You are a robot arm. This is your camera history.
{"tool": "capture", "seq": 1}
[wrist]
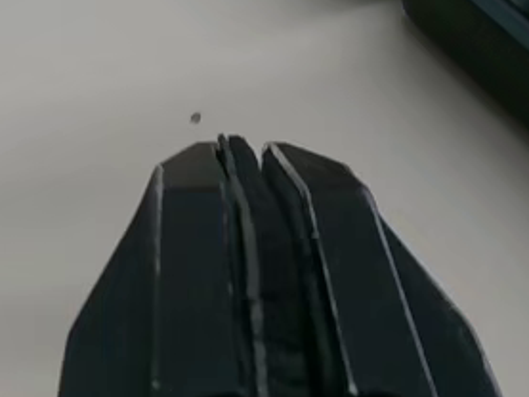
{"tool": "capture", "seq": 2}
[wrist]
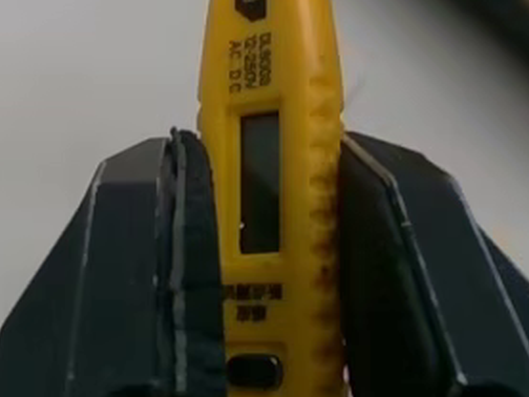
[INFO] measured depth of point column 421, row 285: 6 cm
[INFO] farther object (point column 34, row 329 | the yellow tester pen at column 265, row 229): The yellow tester pen at column 265, row 229
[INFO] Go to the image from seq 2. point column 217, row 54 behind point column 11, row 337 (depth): 3 cm
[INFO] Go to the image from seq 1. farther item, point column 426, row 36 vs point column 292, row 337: Point column 426, row 36
